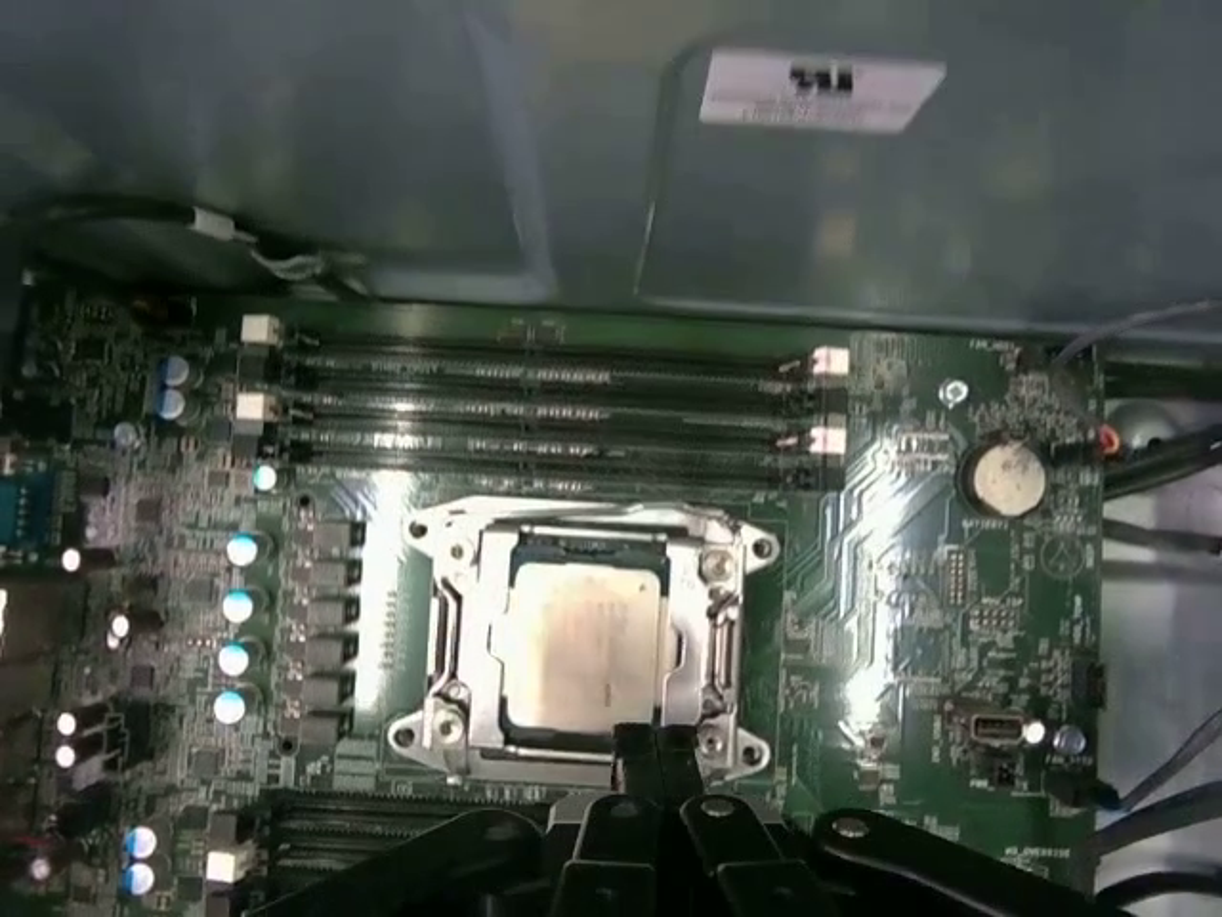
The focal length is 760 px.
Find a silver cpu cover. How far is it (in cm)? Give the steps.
Pixel: (587, 616)
Endpoints: (430, 635), (739, 650)
Apparent span = √((739 − 430)² + (650 − 635)²) = 309 px
Real span ≈ 8.2 cm
Distance = focal length × real span ÷ apparent span = 760 × 8.2 ÷ 309 = 20.2 cm
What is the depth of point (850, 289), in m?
0.187
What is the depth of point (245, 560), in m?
0.198
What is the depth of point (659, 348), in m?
0.209
